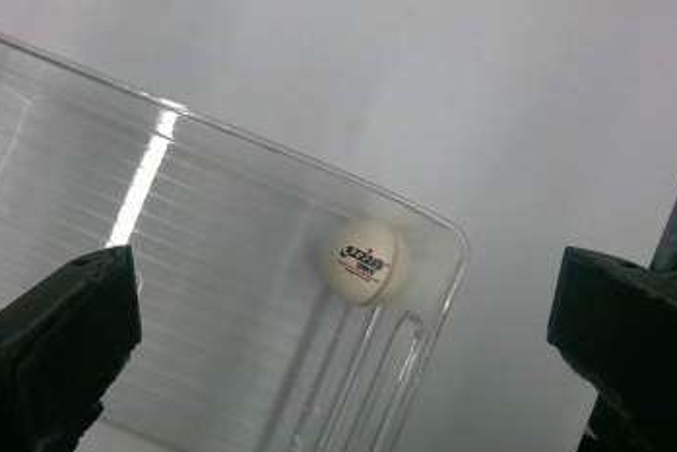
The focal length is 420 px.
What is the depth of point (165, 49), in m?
0.221
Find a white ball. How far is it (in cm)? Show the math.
Location: (367, 255)
Opposite edges: (327, 243), (404, 281)
Size in the image = √((404 − 327)² + (281 − 243)²) = 86 px
Physical size ≈ 3.7 cm
Distance = focal length × physical size ÷ size in the image = 420 × 3.7 ÷ 86 = 18.1 cm
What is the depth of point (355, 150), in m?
0.225
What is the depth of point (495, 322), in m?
0.230
